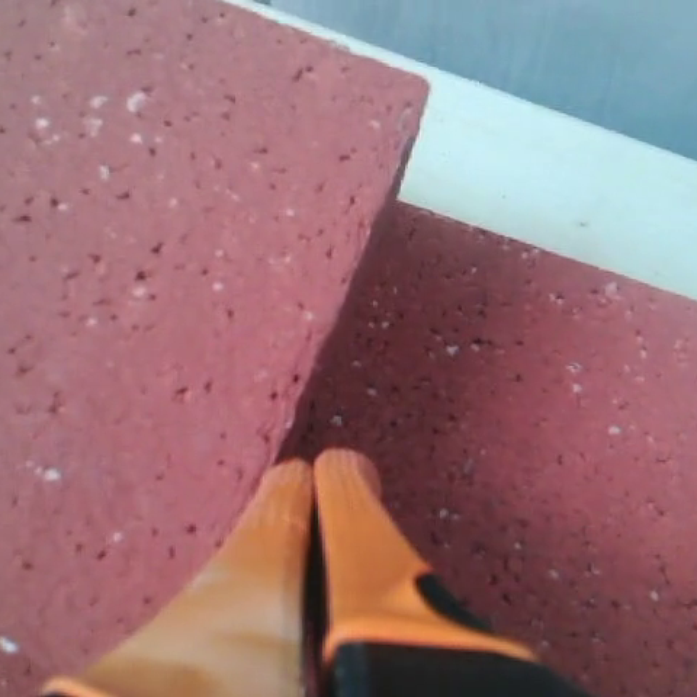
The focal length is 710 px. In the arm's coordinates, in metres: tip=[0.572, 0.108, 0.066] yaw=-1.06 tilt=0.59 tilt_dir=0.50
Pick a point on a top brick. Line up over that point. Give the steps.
Top brick: pixel (76, 262)
Spot straight below the gripper: (317, 507)
Error right in the picture ≈ -0.042 m
Error up in the picture ≈ 0.041 m
Picture right, in the arm's axes = (cos(yaw), sin(yaw)) = (cos(-1.06), sin(-1.06)) = (0.489, -0.872)
Picture up, in the arm's axes = (-sin(yaw), cos(yaw)) = (0.872, 0.489)
Move = error right × picture right + error up × picture up = -0.042 × (0.489, -0.872) + 0.041 × (0.872, 0.489) = (0.015, 0.057) m
New position = tip + move = (0.572, 0.108) + (0.015, 0.057) = (0.587, 0.165) m
Distance to move = √(0.015² + 0.057²) = 0.059 m
Lined up to begin with (within 0.02 m)? 0.059 ≥ 0.02, so no
